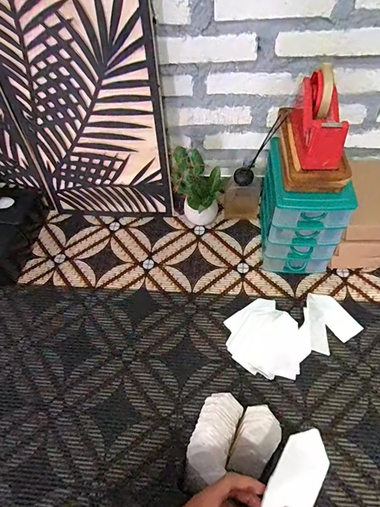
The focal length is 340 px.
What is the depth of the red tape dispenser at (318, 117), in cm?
57.4
